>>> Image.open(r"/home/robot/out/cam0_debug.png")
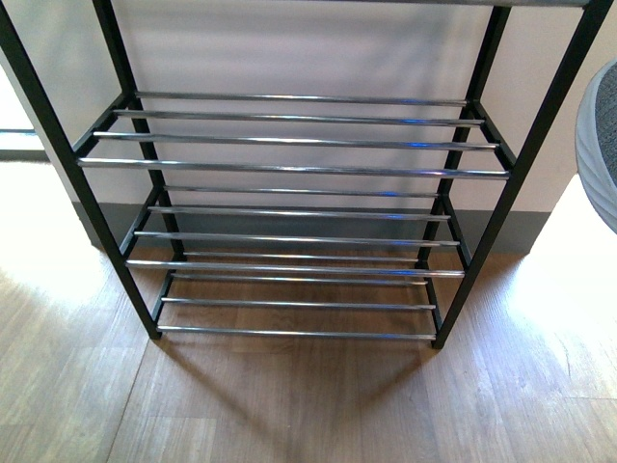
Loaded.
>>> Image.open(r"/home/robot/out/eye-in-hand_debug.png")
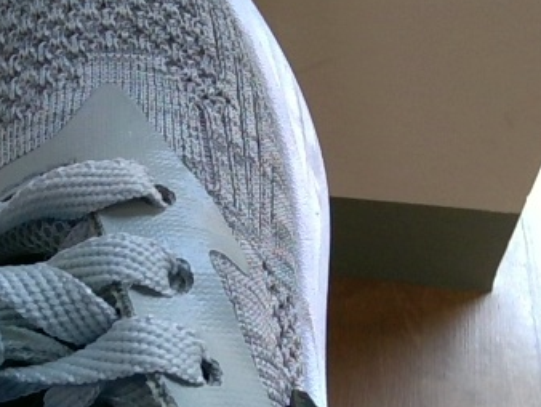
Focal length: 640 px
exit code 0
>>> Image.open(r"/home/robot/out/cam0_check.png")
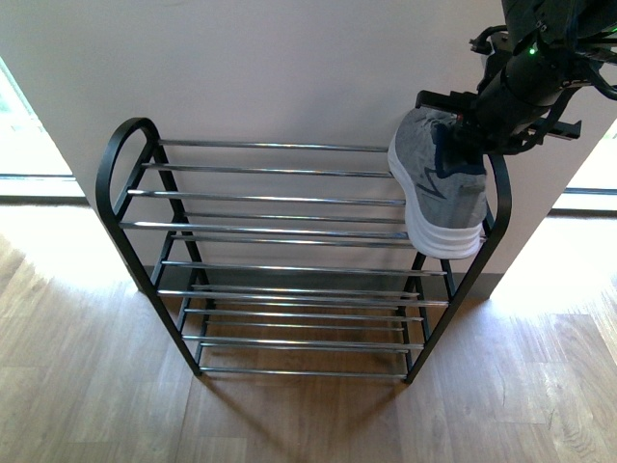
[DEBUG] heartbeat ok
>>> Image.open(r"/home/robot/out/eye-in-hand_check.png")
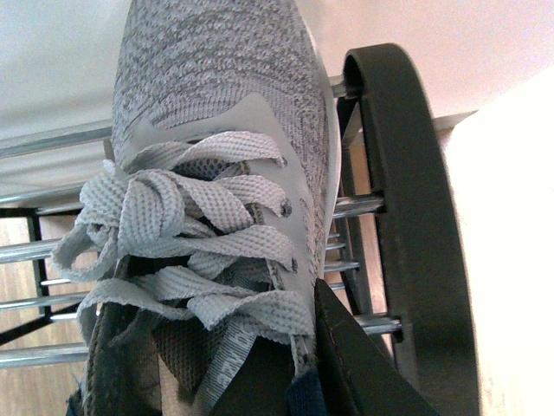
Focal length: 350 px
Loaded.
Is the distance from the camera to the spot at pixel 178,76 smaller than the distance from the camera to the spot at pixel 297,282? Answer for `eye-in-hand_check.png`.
No.
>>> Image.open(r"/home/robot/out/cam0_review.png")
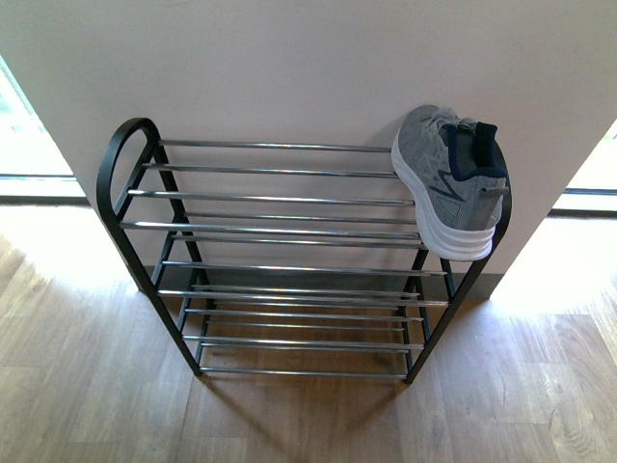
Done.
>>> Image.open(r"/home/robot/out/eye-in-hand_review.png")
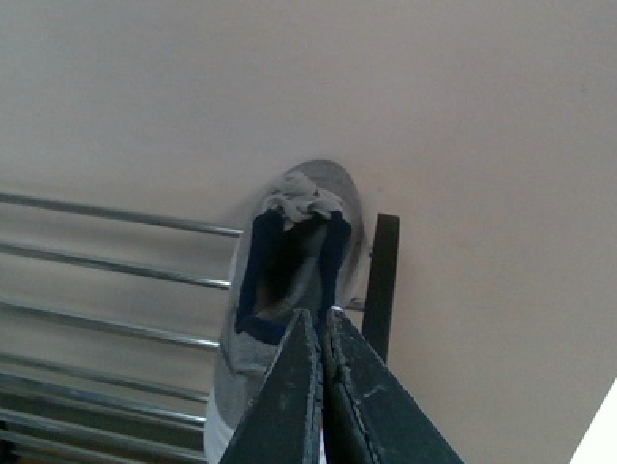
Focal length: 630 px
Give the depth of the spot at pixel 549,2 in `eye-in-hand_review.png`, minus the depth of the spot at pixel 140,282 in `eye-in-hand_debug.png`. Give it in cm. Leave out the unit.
34.1
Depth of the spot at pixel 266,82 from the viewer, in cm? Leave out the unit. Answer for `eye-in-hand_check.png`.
10.4
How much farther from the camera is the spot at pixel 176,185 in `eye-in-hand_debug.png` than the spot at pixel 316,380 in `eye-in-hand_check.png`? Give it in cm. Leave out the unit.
3.0
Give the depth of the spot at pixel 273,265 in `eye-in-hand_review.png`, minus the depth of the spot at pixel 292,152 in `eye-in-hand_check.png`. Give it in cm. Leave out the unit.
31.5
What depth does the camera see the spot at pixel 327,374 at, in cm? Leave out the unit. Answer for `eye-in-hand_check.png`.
7.0
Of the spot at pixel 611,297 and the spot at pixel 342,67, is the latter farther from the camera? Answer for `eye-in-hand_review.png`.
No.
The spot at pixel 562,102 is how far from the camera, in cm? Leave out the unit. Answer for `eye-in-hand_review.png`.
46.2
